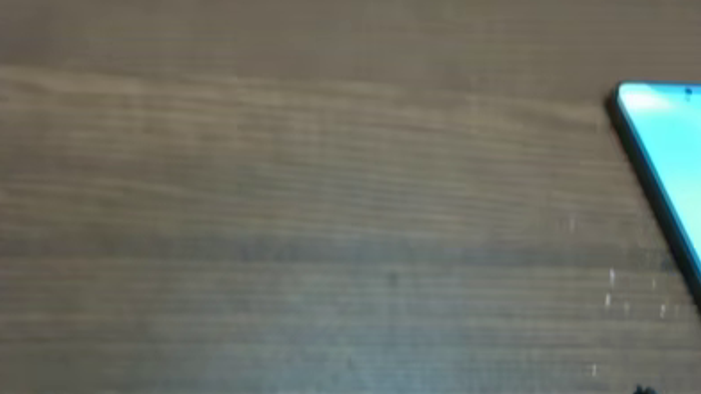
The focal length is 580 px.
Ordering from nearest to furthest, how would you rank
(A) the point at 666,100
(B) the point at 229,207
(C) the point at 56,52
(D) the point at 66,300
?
(D) the point at 66,300, (B) the point at 229,207, (C) the point at 56,52, (A) the point at 666,100

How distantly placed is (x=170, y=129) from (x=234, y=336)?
8.2 centimetres

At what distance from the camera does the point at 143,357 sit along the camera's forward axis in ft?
0.525

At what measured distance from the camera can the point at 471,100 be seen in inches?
9.53

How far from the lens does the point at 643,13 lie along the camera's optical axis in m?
0.304

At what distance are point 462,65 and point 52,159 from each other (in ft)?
0.544

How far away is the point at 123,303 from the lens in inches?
6.61

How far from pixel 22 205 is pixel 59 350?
0.051 m

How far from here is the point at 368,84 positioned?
23.8 cm

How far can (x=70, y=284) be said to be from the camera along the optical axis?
6.65 inches

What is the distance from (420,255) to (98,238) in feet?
0.335

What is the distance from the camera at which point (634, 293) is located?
19.9cm

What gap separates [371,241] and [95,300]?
8.7 centimetres

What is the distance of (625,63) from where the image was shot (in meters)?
0.275

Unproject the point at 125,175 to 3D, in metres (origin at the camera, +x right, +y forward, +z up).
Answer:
(-0.074, 0.193, 0.007)

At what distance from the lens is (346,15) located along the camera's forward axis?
0.857ft

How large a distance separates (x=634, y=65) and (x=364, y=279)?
182 millimetres

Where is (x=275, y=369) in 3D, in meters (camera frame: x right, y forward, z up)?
(-0.021, 0.163, -0.049)

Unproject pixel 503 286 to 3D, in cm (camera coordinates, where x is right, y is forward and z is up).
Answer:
(5.1, 19.1, -3.0)

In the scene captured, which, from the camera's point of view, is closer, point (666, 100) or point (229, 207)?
point (229, 207)

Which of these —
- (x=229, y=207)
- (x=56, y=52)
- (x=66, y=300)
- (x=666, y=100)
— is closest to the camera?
(x=66, y=300)

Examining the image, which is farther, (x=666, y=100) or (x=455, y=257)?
(x=666, y=100)

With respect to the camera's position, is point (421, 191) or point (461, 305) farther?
point (421, 191)
